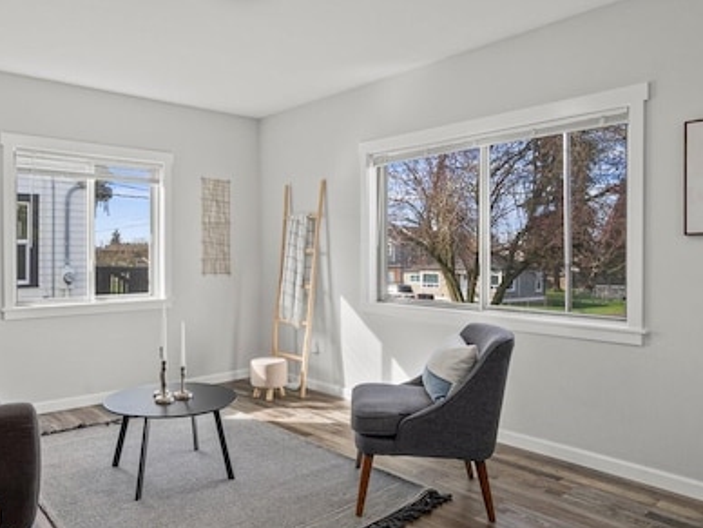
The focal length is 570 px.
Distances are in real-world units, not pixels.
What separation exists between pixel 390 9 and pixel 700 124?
5.33 ft

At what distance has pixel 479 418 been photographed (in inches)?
104

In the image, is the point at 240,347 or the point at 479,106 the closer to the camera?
the point at 479,106

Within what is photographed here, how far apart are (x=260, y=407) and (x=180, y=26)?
2.76 meters

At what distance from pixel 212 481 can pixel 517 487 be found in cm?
157

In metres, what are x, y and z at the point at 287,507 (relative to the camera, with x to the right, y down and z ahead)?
(-0.31, 1.15, 2.68)

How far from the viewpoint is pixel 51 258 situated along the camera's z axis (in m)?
4.22

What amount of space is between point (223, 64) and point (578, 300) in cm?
274

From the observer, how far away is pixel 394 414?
266cm

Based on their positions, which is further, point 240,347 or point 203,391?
point 240,347

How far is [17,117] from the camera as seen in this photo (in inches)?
154

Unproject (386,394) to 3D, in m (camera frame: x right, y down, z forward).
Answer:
(0.16, 0.66, 2.91)

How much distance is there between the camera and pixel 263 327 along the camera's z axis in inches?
218

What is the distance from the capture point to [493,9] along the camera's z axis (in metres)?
3.24

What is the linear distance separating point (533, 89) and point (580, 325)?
1.41m

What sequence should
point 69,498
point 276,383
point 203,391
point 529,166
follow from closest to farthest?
point 69,498 < point 203,391 < point 529,166 < point 276,383

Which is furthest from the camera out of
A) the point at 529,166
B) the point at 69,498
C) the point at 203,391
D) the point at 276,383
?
the point at 276,383

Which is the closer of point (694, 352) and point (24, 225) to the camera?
point (694, 352)

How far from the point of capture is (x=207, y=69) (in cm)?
398

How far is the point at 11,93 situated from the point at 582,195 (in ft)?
12.7

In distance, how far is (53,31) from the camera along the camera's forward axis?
3181 millimetres

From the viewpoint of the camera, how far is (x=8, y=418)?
1.85m

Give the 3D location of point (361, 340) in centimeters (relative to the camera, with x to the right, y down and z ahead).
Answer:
(6, 61, 460)
